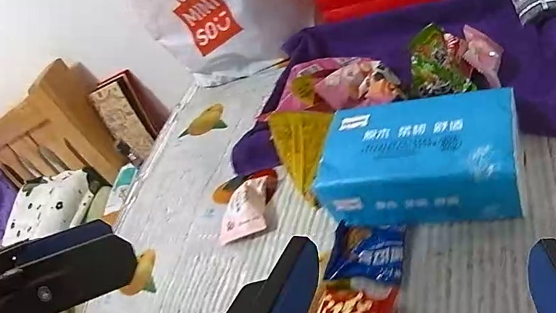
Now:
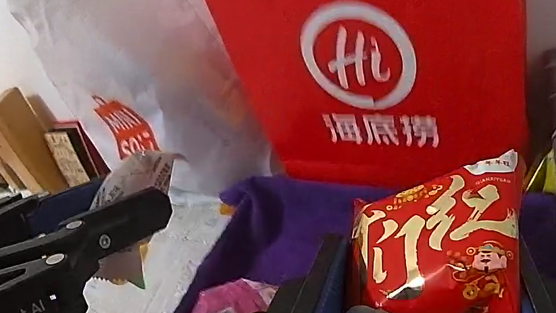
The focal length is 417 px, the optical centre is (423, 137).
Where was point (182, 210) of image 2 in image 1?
[244, 80]
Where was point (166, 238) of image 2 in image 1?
[237, 94]
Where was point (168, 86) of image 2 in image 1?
out of view
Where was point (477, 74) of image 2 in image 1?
out of view
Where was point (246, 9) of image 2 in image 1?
out of view
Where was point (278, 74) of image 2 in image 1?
out of view
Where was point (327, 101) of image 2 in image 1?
out of view
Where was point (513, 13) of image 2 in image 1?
out of view
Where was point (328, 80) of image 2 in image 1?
out of view
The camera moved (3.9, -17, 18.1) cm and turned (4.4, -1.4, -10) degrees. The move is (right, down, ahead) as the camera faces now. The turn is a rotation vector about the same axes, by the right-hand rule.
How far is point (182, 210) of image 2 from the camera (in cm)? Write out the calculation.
Same point in image 1: (244, 80)
Lens distortion: too large to triangulate
Depth ~ 41.1 cm
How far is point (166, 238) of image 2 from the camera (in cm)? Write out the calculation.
Same point in image 1: (237, 94)
Lens distortion: too large to triangulate
Depth ~ 38.1 cm
